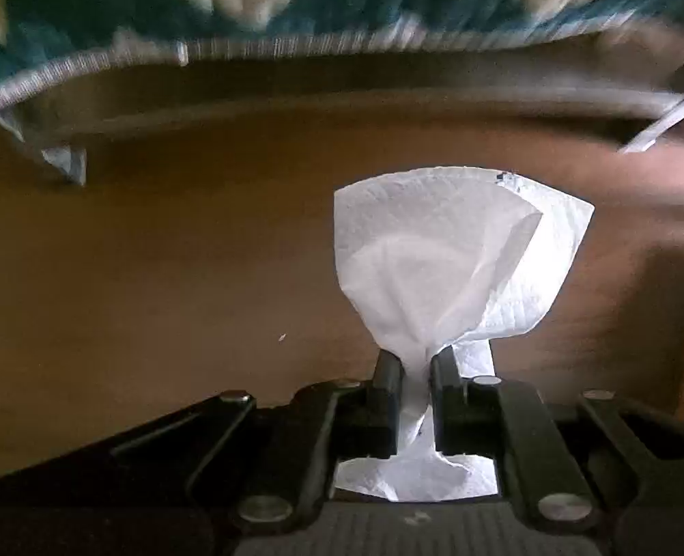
- Tell me the distance from the camera to the crumpled white tissue located at [455, 253].
- 15 centimeters
- Tell me the distance from the camera to the brown wooden floor located at [114, 273].
- 45 centimeters
- The spot at pixel [131, 297] is how far from the camera?
- 44 centimeters
- Next, the distance between the crumpled white tissue located at [455, 253] and the brown wooden floor located at [114, 273].
- 39 centimeters
- What distance separates the spot at pixel [625, 60] from the camera?
- 36 centimeters
- Between the spot at pixel [483, 141] and the spot at pixel [131, 70], what's the distance?
- 32 centimeters
- Is it the case that the spot at pixel [483, 141] lies farther from the camera than the spot at pixel [368, 203]?
- Yes
- Need to know the nearer one: the spot at pixel [265, 221] or the spot at pixel [131, 70].
- The spot at pixel [131, 70]
